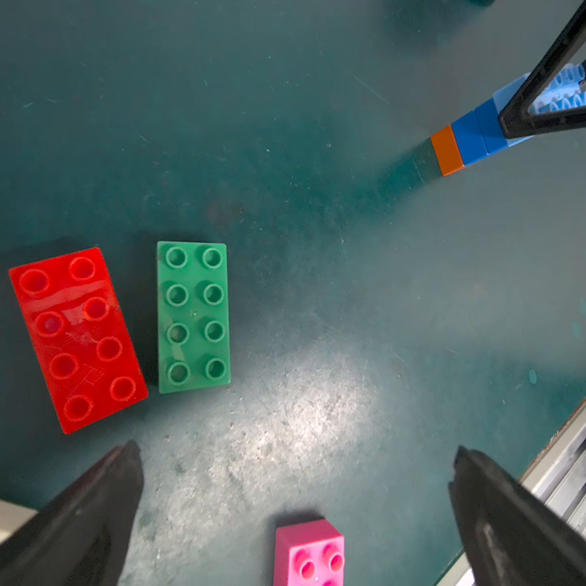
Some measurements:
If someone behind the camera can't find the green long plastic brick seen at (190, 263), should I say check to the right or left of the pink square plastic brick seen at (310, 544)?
left

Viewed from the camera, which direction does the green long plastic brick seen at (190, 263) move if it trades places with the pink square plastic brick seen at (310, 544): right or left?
right

